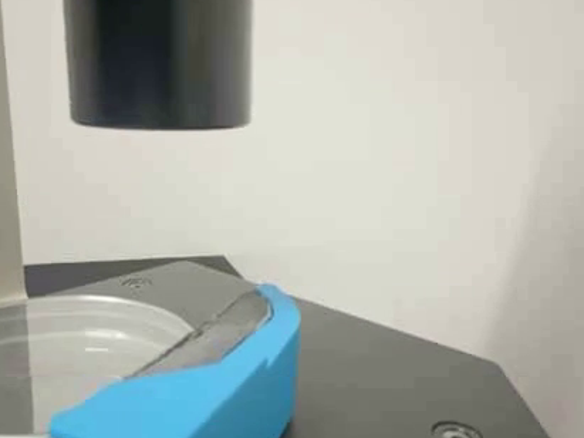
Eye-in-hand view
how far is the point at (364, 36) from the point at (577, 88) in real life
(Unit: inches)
~9 inches.
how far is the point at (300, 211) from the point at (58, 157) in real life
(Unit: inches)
~12 inches.
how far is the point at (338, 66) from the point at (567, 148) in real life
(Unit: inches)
~11 inches.
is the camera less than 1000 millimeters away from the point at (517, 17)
Yes.
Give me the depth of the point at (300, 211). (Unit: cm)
~82 centimeters.
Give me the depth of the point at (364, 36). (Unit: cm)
~72 centimeters.
